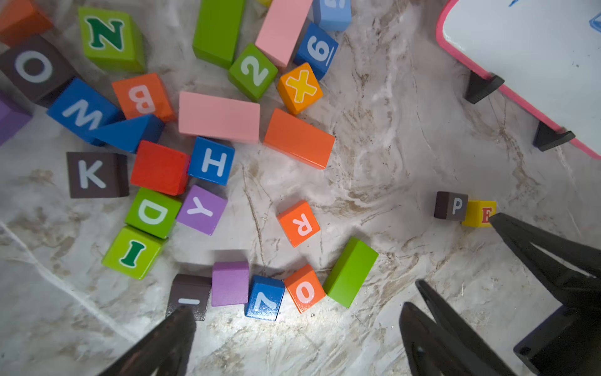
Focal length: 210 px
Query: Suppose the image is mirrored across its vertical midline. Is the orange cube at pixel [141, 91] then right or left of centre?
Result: Right.
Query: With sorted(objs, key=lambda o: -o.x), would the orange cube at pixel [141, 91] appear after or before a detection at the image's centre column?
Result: After.
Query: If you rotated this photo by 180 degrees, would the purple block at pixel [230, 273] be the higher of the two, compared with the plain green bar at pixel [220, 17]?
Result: Yes.
